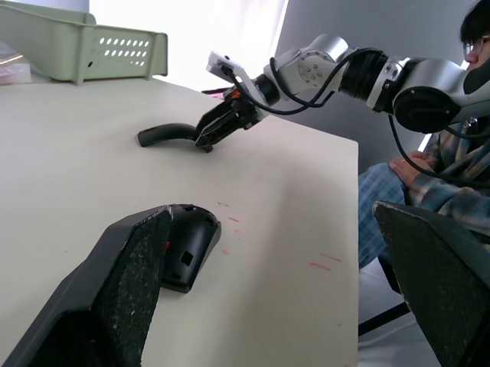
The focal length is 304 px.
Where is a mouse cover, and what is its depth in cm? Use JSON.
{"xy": [166, 135], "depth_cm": 42.9}
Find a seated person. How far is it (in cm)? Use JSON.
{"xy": [438, 194], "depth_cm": 81.5}
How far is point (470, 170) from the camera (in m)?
0.78
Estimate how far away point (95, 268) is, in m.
0.06
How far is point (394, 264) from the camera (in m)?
0.09
